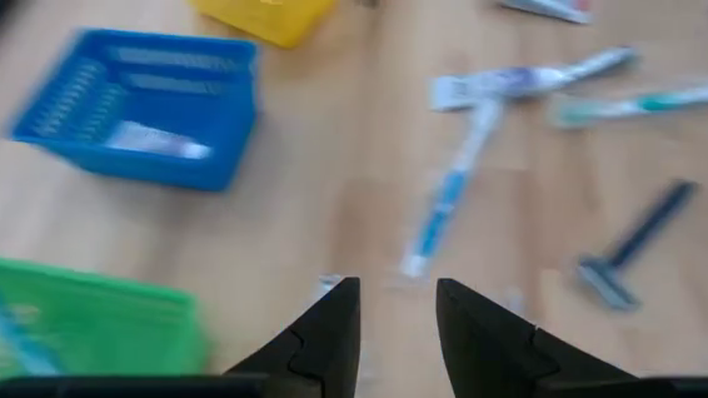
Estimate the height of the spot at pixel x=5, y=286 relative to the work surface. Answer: 4.4 centimeters.
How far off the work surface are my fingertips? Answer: 15.3 centimeters.
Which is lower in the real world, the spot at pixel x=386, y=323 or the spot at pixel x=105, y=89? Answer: The spot at pixel x=386, y=323.
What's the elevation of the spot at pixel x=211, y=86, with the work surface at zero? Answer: 1.7 centimeters.
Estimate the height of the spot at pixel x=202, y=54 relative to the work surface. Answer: 4.5 centimeters.
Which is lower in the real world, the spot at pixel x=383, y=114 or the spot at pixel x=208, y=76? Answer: The spot at pixel x=383, y=114.
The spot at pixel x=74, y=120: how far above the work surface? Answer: 2.9 centimeters.
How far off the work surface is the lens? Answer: 26.0 centimeters.
